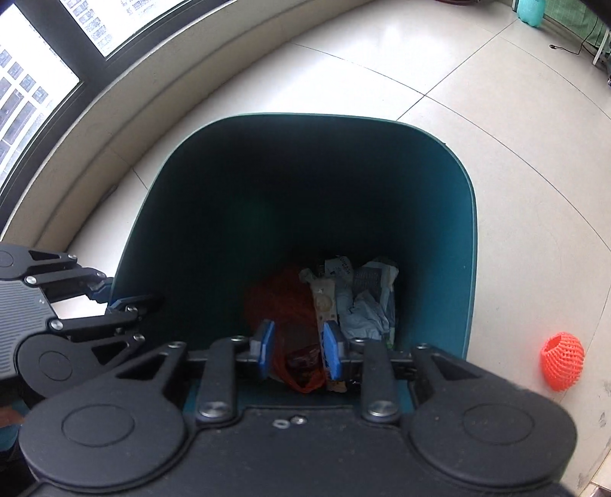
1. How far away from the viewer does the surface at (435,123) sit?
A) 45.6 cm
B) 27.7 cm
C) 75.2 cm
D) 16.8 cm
A
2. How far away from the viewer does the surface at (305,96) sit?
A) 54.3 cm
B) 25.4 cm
A
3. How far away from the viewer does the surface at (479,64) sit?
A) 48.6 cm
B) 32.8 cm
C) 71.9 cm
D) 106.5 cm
A
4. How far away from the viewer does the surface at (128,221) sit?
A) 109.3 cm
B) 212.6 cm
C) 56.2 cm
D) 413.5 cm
C
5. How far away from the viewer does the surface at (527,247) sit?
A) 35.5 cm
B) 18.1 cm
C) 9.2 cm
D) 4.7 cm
A
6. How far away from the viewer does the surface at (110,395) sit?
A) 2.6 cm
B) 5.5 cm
B
